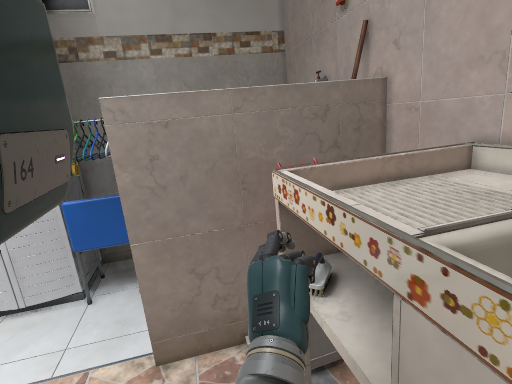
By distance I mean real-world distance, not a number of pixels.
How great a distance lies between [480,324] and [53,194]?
0.410m

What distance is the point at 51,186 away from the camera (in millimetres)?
292

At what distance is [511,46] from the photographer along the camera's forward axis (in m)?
0.779

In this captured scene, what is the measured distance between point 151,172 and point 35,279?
122.0 cm

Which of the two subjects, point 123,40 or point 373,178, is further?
point 123,40

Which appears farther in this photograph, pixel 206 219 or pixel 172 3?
pixel 172 3

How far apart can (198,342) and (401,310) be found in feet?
3.845

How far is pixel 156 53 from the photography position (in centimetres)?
208.3

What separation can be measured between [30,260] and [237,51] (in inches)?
74.93

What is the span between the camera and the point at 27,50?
0.264 m

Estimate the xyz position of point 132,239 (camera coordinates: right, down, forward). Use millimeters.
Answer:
(-472, 182, 1138)

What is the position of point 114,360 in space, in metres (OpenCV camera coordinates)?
(-0.637, 0.758, 1.339)

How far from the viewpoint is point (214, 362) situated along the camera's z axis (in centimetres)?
127.6

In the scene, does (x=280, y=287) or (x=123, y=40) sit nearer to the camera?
(x=280, y=287)

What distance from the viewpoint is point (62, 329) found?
5.200 ft

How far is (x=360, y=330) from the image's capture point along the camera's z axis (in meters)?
0.549

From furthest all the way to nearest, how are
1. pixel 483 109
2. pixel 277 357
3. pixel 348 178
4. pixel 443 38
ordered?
1. pixel 443 38
2. pixel 483 109
3. pixel 348 178
4. pixel 277 357

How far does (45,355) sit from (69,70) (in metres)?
1.702

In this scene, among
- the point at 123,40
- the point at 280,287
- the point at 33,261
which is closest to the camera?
the point at 280,287

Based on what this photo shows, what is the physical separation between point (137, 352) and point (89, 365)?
0.202m

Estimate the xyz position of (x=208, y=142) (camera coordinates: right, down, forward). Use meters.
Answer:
(-0.180, -0.187, 1.127)

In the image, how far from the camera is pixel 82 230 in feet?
5.516

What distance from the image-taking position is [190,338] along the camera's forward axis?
129.1cm
